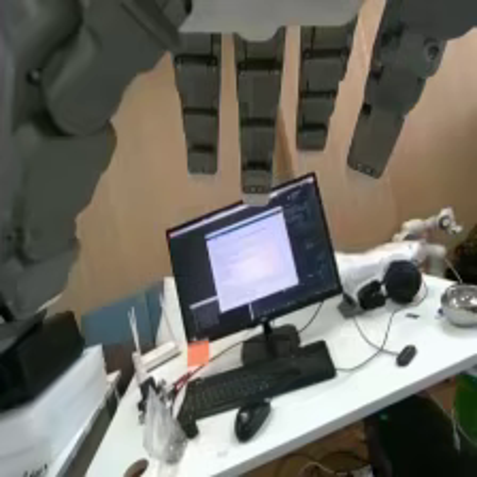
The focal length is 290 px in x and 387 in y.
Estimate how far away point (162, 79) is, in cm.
253.6
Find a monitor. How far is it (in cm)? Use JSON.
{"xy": [237, 267], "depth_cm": 99.2}
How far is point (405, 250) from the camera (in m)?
1.118
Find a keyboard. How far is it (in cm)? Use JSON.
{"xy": [309, 365], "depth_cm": 81.0}
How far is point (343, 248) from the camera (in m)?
2.511
